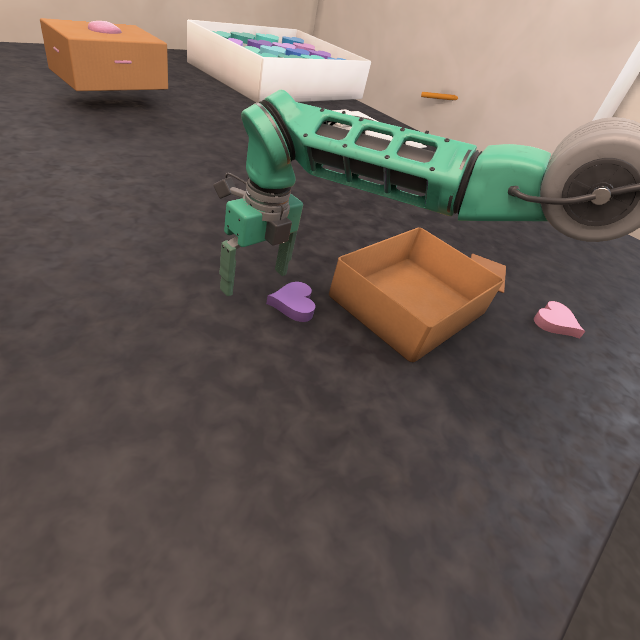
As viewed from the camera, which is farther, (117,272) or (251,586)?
(117,272)

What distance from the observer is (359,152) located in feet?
1.611

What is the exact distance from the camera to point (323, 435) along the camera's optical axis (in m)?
0.609

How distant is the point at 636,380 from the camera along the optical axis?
0.851m

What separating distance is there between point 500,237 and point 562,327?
0.397 metres

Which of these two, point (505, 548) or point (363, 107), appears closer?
point (505, 548)

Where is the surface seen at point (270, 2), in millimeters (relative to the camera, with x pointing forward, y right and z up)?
(2525, -290, 1860)

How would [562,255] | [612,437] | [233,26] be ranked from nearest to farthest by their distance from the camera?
[612,437] < [562,255] < [233,26]

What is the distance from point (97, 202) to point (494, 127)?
204.8 centimetres

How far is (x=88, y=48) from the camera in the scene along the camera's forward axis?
116.4cm

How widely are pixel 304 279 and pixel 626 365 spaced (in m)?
0.681

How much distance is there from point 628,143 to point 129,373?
2.085 ft

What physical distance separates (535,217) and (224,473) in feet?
1.515

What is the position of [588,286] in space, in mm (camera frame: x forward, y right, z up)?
(1103, 687, 86)

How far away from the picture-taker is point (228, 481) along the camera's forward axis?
0.532 meters

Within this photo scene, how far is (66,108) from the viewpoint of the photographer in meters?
1.267

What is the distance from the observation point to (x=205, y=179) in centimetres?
111.3

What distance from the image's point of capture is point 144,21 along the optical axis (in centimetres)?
214.4

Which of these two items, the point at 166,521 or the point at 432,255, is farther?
the point at 432,255

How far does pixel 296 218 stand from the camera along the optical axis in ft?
2.192

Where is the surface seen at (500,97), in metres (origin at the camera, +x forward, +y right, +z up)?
(2.170, 0.909, 1.120)

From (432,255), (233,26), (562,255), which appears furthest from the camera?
(233,26)

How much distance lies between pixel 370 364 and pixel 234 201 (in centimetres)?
34.3
